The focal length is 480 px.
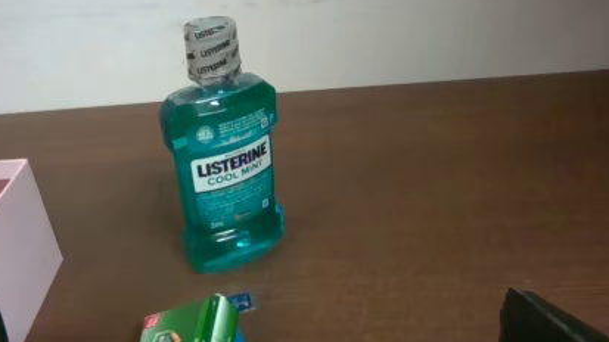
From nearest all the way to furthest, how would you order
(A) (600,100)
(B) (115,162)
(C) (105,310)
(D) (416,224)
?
(C) (105,310) → (D) (416,224) → (B) (115,162) → (A) (600,100)

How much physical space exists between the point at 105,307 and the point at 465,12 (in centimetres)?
51.8

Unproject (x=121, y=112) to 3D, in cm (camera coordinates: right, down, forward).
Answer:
(-23.2, -7.4, 58.0)

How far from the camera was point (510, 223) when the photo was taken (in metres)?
0.397

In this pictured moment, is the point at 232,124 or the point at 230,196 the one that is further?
the point at 230,196

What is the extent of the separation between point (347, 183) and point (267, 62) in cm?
23.3

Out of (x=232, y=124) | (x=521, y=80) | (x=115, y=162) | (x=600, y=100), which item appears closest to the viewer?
(x=232, y=124)

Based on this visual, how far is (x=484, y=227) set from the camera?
1.286 ft

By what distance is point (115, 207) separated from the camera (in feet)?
1.354

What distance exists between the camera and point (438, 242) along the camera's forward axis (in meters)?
0.376

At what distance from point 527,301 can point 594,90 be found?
1.985ft

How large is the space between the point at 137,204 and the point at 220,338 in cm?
20.6

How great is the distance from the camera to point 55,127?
55.1cm

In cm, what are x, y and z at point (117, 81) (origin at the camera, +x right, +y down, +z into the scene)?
(-24.3, -11.6, 59.0)

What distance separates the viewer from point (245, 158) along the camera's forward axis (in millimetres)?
307

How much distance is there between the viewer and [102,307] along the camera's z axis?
1.041 ft

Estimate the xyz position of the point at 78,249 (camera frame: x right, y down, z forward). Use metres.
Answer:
(-0.181, 0.064, 0.365)

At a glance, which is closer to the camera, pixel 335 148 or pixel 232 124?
pixel 232 124

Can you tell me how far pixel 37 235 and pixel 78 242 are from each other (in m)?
0.057

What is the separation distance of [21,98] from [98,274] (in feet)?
1.223

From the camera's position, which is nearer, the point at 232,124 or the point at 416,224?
the point at 232,124

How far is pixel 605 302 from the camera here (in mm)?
330

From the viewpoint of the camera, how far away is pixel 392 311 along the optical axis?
0.320m
